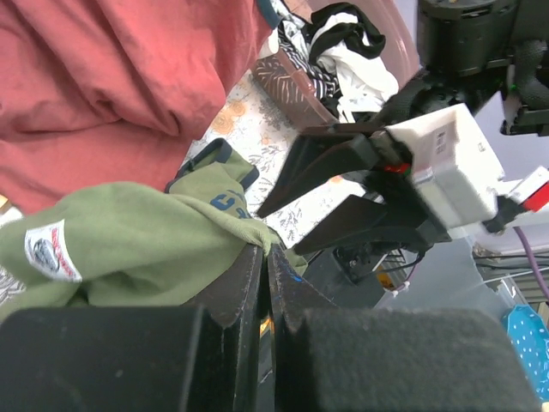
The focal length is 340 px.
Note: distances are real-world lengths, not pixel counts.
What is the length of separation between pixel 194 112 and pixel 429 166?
28.2cm

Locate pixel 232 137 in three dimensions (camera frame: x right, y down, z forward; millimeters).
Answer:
(-53, -106, 502)

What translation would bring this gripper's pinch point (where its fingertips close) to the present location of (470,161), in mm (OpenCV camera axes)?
(97, -40, 7)

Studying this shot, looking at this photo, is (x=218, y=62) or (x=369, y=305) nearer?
(x=218, y=62)

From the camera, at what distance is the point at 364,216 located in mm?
267

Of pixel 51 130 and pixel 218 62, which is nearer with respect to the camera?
pixel 51 130

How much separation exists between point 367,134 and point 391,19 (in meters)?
0.56

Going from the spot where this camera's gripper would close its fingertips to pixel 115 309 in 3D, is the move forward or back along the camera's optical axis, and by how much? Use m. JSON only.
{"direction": "back", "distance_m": 0.115}

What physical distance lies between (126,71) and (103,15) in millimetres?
52

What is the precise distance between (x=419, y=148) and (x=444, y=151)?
2.2 centimetres

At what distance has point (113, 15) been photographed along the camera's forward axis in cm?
31.6

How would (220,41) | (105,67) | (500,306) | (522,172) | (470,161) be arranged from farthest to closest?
(500,306)
(522,172)
(220,41)
(105,67)
(470,161)

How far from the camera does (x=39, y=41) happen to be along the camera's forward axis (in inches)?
12.59

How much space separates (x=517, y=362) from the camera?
31 millimetres

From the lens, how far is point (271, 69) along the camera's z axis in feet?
1.69

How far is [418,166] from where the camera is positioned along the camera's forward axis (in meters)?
0.18

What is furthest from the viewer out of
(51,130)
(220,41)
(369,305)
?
(369,305)

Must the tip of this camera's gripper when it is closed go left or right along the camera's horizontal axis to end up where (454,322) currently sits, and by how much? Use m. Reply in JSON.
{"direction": "right", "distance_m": 0.020}

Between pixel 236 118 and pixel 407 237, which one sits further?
pixel 236 118

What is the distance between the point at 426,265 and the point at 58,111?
64.9cm

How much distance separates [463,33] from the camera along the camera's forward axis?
19.5 centimetres

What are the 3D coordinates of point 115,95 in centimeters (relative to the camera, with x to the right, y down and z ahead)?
(-16.1, -12.0, 35.3)

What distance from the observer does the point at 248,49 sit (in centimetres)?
40.9

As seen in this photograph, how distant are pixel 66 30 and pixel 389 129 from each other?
1.019ft

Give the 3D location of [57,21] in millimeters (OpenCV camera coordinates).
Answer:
(-195, -175, 309)

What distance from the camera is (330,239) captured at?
281mm

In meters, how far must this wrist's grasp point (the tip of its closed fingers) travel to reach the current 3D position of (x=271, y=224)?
0.34
